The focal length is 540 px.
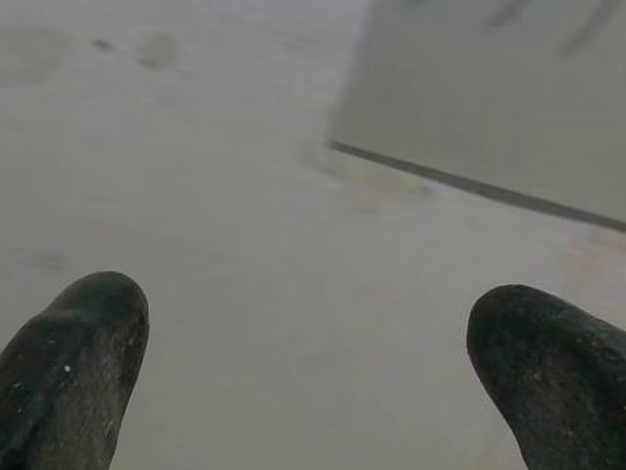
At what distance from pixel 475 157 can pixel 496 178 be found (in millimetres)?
27

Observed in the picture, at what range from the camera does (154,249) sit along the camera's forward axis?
1.397 ft

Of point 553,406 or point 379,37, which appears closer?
point 553,406

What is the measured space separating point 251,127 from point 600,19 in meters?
0.259

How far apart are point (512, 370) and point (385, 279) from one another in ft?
1.239

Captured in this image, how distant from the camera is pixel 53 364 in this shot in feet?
0.212

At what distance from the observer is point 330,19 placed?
37.5 cm

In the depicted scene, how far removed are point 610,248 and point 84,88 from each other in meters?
0.452

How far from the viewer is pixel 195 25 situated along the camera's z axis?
14.34 inches

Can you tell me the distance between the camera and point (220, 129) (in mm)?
395

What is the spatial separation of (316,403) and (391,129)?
0.268 m

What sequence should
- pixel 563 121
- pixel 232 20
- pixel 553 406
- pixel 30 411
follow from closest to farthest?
pixel 30 411, pixel 553 406, pixel 232 20, pixel 563 121

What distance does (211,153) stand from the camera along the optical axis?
1.315ft

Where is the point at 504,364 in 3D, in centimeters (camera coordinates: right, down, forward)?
(3.3, 2.2, 9.3)

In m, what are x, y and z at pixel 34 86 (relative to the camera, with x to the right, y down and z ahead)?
(-0.195, -0.104, 0.364)

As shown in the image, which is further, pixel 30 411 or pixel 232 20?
pixel 232 20

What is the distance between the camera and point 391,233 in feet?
1.475

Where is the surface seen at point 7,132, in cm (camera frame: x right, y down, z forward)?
(-22.1, -7.4, 37.4)

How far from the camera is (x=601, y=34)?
1.326 ft

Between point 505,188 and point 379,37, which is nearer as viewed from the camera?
point 379,37

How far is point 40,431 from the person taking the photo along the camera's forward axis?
58 mm

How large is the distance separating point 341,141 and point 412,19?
0.097 meters

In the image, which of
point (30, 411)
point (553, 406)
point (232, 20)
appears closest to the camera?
point (30, 411)
